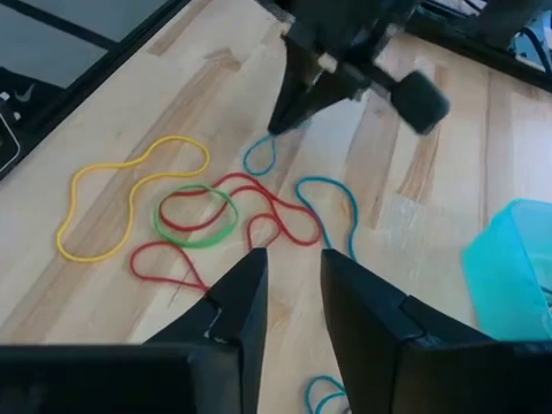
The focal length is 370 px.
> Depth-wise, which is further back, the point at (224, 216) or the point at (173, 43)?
the point at (173, 43)
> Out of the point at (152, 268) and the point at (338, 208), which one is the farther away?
the point at (338, 208)
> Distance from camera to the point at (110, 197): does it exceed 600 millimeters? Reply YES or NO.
NO
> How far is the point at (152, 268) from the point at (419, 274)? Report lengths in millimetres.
205 millimeters
